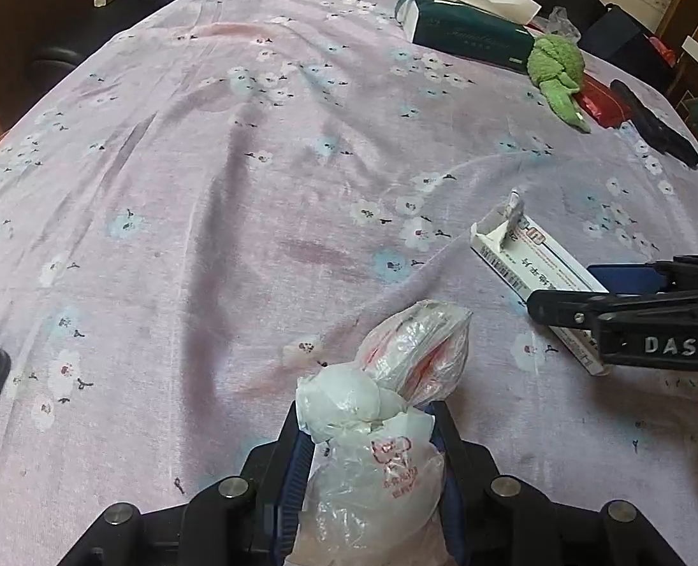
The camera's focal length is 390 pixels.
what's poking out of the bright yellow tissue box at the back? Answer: it's dark green, with a tissue poking out
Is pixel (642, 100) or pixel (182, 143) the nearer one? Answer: pixel (182, 143)
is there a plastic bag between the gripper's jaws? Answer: yes, there is
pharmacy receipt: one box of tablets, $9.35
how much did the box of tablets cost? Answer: the box of tablets cost $9.35.
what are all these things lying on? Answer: a pale pinkish floral cloth
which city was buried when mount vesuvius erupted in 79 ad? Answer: pompeii was buried by the eruption, along with nearby towns like herculaneum.
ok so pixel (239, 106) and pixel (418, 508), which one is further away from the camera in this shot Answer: pixel (239, 106)
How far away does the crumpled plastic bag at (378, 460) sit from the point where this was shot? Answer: 8.6 cm
